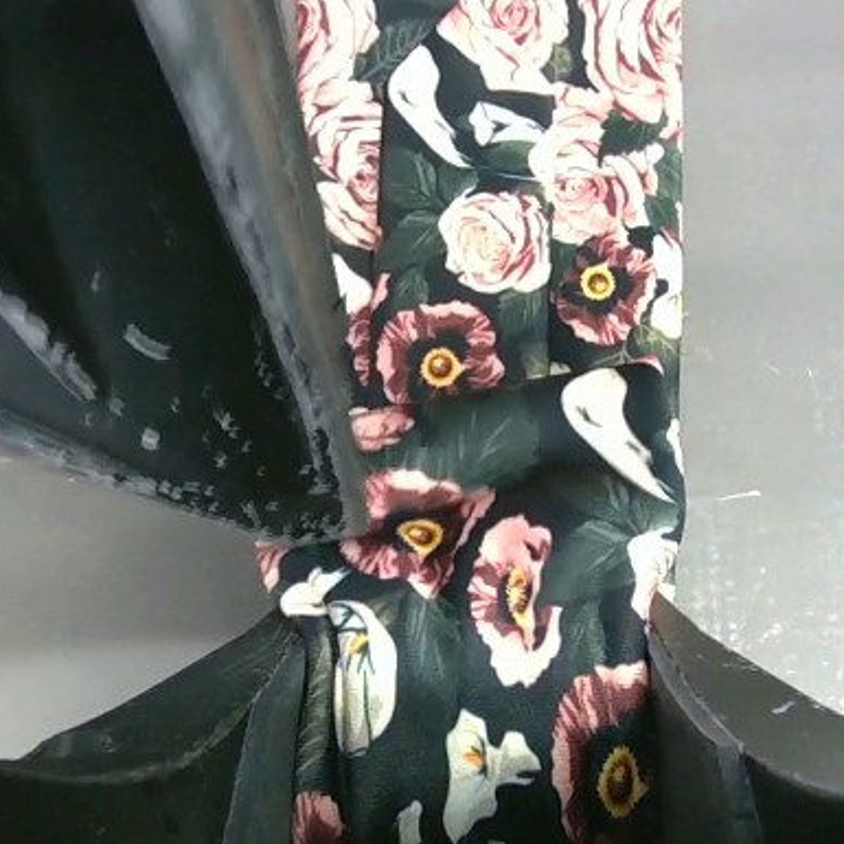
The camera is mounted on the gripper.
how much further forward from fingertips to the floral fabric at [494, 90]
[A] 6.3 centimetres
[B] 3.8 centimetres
B
